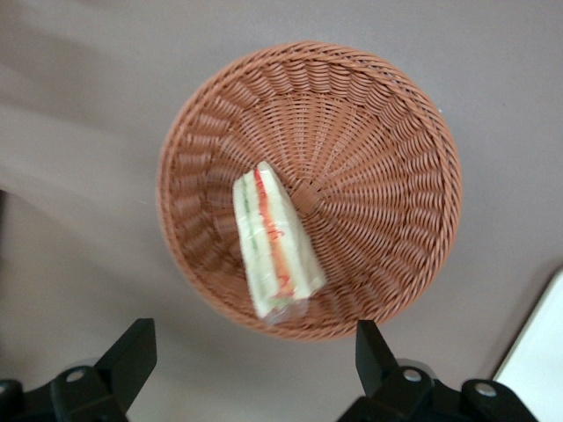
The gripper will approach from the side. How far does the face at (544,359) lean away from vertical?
90°

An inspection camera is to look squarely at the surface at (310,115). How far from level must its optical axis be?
86°

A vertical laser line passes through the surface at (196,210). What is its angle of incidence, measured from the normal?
53°

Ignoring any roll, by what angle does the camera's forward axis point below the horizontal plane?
75°

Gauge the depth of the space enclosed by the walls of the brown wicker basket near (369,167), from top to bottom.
45 mm

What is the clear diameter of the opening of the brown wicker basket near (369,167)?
275 mm

